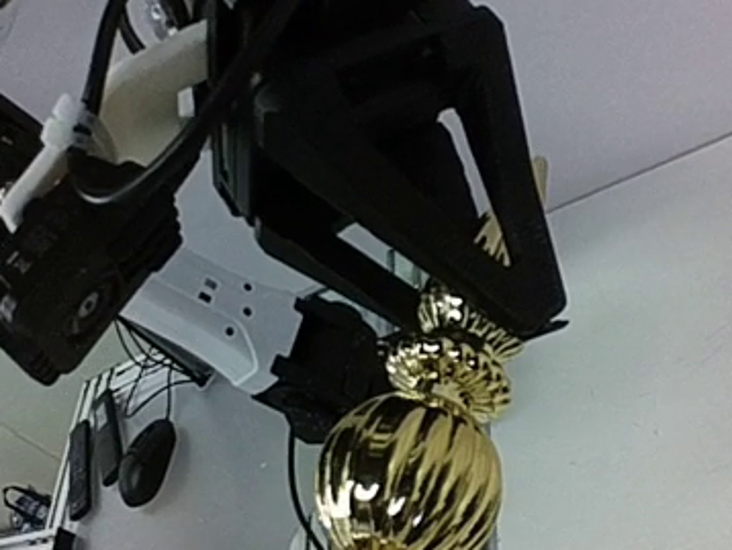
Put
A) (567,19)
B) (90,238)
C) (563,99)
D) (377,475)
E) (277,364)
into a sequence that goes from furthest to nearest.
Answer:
(563,99), (567,19), (277,364), (90,238), (377,475)

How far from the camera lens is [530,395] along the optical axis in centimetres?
52.5

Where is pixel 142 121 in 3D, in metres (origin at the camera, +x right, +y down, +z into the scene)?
(-0.056, -0.038, 0.166)

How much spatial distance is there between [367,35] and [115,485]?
0.75 metres

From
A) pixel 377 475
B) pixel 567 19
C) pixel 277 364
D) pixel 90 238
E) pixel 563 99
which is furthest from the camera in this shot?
pixel 563 99

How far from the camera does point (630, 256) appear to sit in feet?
1.78

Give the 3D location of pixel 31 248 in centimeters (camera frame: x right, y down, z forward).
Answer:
(-7.4, -0.6, 14.5)

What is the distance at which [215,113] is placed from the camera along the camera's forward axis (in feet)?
0.51

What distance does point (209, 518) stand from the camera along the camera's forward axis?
25.65 inches

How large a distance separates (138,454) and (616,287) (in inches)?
20.74

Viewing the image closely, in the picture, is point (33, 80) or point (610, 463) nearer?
point (610, 463)

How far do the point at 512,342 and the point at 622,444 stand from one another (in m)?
0.34

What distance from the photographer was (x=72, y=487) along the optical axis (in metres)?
0.81

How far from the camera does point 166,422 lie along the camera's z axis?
764 mm

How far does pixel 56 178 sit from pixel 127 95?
1.05 inches

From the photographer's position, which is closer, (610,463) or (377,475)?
(377,475)

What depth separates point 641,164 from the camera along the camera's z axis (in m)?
0.58

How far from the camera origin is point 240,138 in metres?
0.18

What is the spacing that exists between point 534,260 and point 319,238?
0.195 ft

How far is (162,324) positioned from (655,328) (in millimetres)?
350

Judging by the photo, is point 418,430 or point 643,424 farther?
point 643,424

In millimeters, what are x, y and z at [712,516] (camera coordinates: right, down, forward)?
(213, 150, 382)

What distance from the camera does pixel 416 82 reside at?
0.561 ft
